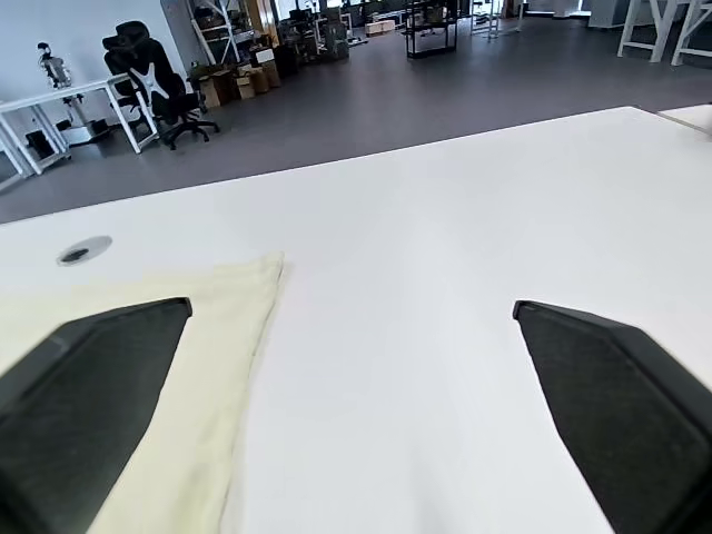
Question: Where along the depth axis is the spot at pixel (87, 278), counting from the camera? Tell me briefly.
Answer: I'd estimate 33.9 centimetres.

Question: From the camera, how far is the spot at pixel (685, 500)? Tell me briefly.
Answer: Its depth is about 4.6 centimetres.

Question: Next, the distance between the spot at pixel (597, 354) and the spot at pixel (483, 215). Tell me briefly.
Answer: I'd say 26.4 centimetres.

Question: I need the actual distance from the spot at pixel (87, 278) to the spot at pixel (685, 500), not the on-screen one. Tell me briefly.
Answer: Just about 43.3 centimetres.

